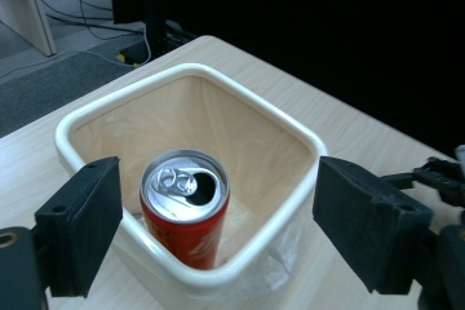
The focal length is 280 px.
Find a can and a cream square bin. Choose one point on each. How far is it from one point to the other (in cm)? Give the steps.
Can: pixel (185, 184), depth ≈ 17.5 cm
Cream square bin: pixel (185, 109), depth ≈ 29.1 cm
Offset across the image ≈ 6.6 cm
Depth offset = 29.1 - 17.5 = 11.6 cm
Distance = sqrt(offset across the image^2 + depth offset^2) = sqrt(6.6^2 + 11.6^2) = 13.3 cm
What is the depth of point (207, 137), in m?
0.31
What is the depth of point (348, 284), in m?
0.30
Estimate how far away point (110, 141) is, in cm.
24.6
